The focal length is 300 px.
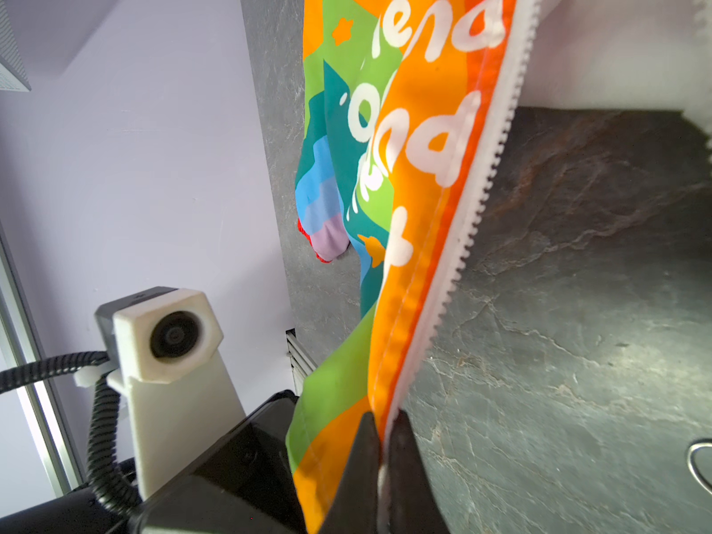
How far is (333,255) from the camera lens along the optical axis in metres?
0.334

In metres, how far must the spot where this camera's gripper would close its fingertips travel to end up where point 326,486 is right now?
0.028

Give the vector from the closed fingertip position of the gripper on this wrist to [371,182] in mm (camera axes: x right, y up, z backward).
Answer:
(0, 85, -43)

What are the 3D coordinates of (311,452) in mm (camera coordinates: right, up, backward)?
(-16, -64, -115)

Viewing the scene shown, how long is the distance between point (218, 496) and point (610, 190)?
0.605 ft

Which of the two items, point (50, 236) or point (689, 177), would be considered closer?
point (689, 177)

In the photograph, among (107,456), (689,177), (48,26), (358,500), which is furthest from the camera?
(48,26)

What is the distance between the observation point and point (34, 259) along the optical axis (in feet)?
1.626

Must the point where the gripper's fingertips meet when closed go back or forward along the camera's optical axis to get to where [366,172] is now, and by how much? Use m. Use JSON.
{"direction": "forward", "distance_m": 0.048}

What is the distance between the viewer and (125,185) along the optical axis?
528 millimetres

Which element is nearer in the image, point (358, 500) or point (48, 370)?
point (358, 500)

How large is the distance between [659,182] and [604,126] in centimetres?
2.7

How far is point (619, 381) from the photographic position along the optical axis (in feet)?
0.388

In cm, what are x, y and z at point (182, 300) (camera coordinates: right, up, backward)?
(-7.6, -1.3, -14.0)

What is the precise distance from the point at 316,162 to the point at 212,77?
0.403m

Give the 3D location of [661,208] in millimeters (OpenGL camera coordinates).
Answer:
(107, 19, -95)

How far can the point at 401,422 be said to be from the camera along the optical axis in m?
0.085

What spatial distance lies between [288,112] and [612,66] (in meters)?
0.387

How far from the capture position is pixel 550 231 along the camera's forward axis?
13.1 centimetres

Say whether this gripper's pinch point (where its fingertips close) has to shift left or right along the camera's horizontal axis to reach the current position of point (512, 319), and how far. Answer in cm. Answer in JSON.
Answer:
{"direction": "right", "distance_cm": 7.9}

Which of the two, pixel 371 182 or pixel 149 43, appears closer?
pixel 371 182

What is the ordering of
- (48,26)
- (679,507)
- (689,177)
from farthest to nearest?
(48,26) → (679,507) → (689,177)

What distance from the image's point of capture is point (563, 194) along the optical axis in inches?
4.83

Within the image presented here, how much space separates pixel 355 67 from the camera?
17.8 cm

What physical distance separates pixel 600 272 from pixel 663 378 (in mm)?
42

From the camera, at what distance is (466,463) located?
221 mm

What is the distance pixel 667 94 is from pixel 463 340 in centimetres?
15.2
